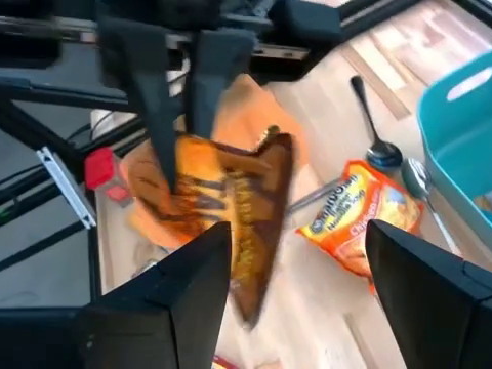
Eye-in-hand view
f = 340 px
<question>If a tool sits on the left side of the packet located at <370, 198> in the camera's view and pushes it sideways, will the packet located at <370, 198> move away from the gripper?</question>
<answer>yes</answer>
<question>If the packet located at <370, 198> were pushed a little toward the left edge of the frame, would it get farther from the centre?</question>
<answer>no</answer>
